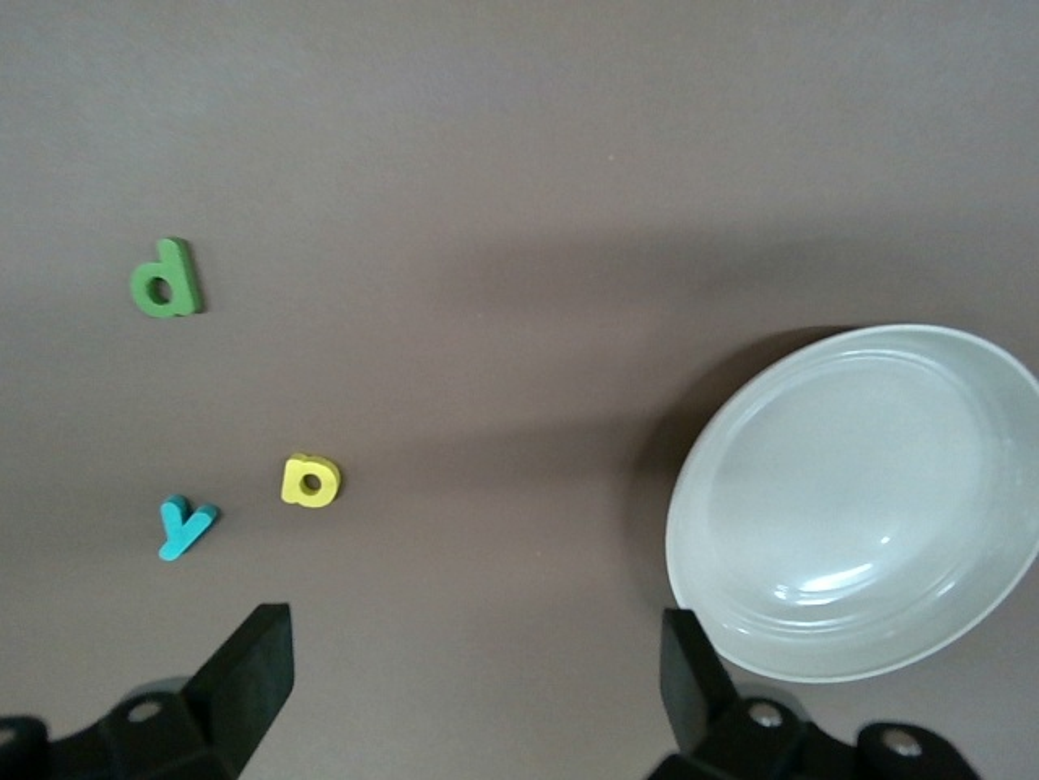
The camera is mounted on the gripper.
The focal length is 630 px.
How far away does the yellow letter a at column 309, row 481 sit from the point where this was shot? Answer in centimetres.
roughly 30.7 centimetres
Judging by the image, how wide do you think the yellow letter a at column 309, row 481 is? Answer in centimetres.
roughly 2.6 centimetres
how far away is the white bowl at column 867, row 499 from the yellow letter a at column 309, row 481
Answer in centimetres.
roughly 28.5 centimetres
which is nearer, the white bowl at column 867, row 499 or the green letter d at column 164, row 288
the green letter d
